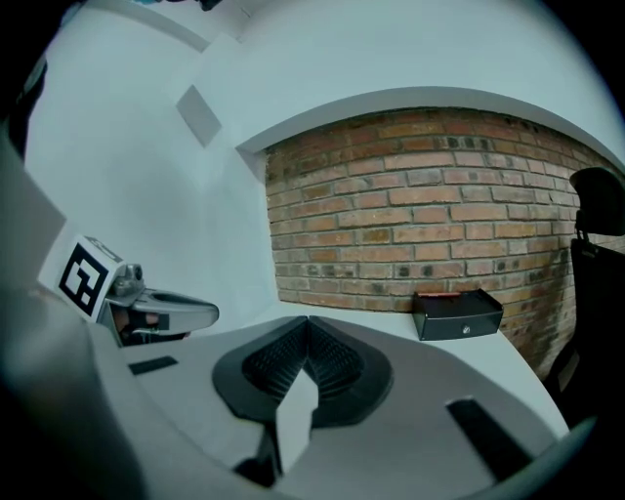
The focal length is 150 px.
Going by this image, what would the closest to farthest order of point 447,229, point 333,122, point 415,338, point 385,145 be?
1. point 415,338
2. point 447,229
3. point 385,145
4. point 333,122

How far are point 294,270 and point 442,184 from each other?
0.612 meters

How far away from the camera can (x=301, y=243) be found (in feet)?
1.863

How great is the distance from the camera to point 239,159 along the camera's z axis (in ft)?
1.645

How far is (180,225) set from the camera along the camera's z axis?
349 millimetres

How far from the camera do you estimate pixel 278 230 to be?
60.5cm

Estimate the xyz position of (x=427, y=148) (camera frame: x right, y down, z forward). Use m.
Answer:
(0.371, -0.309, 0.350)

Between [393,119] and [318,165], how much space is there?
0.315 metres

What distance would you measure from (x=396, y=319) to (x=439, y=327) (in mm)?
146

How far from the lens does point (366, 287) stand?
480 mm

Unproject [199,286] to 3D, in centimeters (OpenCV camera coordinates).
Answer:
(-33.9, 12.6, 37.6)

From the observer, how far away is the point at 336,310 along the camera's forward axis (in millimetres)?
521

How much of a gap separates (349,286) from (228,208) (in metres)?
0.508

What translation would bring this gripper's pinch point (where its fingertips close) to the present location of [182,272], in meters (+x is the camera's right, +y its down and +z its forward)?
(-0.367, 0.028, 0.236)

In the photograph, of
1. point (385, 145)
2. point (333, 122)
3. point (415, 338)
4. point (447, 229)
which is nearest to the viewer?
point (415, 338)

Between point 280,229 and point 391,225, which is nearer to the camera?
point 391,225

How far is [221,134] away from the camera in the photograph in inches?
16.97

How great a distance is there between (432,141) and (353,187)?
1.044 feet

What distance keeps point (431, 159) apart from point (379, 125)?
208 millimetres

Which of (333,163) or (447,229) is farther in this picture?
(333,163)

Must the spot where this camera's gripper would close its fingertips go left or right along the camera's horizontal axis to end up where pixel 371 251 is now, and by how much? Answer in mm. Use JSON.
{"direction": "right", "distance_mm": 204}

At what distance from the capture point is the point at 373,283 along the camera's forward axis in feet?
1.540

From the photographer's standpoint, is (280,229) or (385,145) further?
(280,229)

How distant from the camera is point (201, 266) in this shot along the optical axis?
1.277 feet

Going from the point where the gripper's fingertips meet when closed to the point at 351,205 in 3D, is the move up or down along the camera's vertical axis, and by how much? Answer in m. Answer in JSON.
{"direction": "up", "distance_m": 0.186}

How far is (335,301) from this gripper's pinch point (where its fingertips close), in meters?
0.465

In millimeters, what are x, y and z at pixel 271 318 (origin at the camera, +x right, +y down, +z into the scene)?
(-144, 269, 495)
